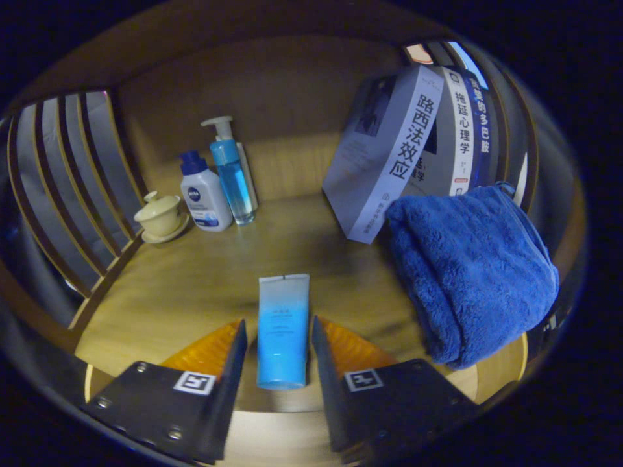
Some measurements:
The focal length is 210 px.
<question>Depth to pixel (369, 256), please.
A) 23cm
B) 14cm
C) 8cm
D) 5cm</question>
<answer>A</answer>
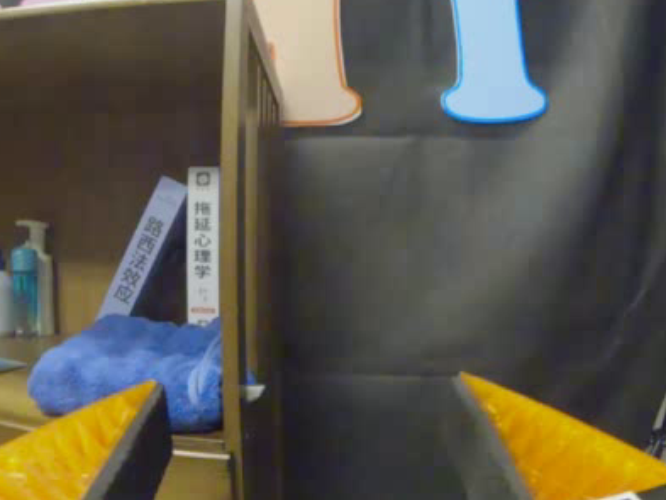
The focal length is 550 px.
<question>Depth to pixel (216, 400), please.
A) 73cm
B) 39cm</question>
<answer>B</answer>
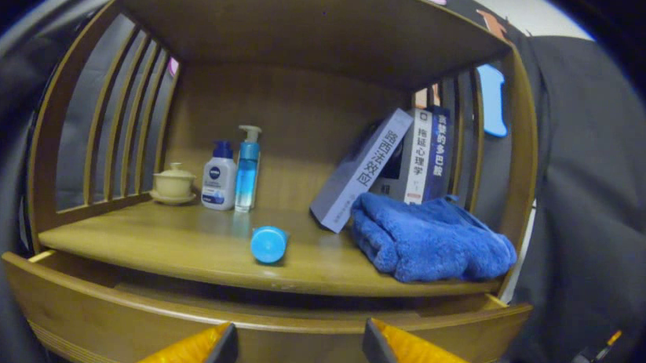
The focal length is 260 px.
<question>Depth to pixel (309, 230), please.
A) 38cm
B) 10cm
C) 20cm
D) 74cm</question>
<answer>A</answer>
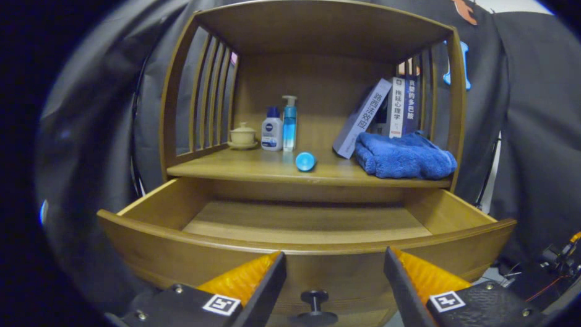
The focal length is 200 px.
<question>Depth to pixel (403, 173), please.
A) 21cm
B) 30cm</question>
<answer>B</answer>
